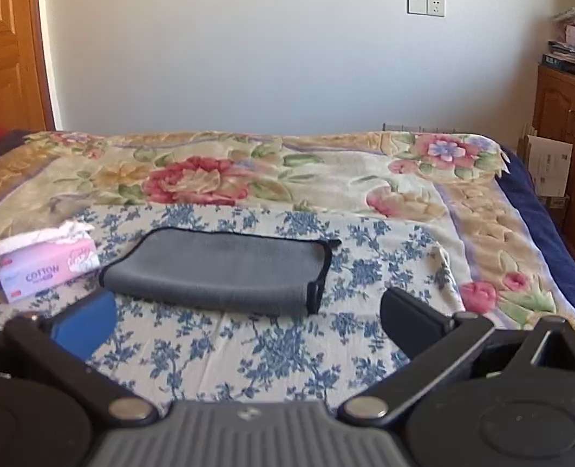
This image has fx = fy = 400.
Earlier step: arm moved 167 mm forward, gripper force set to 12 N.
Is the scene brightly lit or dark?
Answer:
The scene is brightly lit.
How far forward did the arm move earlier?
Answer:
The arm moved 167 mm forward.
Compute the depth of point column 257, row 281 in camera coordinates. (in cm) Just the number.
Answer:
52.1
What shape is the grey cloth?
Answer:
The grey cloth is roughly a four-sided shape with a dark border.
Which is farther from the spot the photo was taken from, point column 82, row 380 or the wooden door at column 5, row 4?
Answer:
wooden door at column 5, row 4
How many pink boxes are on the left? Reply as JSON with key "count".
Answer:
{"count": 1}
